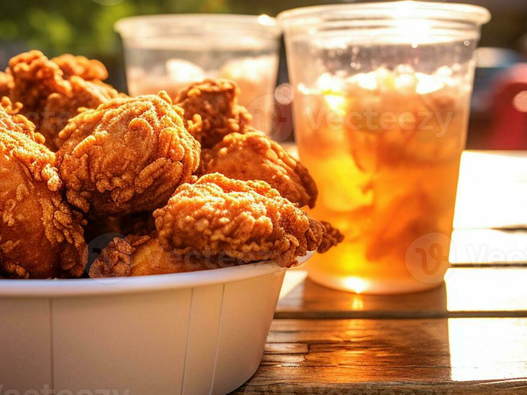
Prompt: how far the bucket of fried chicken at pixel (57, 247) from the white paper bucket at pixel (51, 341)
[mm]
Response: 45mm

Prompt: Give me the range from the camera to the white paper bucket at pixel (51, 341). [mm]
Response: 298mm

Prompt: Tell me how far into the scene the bucket of fried chicken at pixel (57, 247) sits, measured from the camera. [mm]
Response: 334mm

Prompt: the camera and the plastic cup at pixel (384, 133) more than 190mm apart?
Response: yes

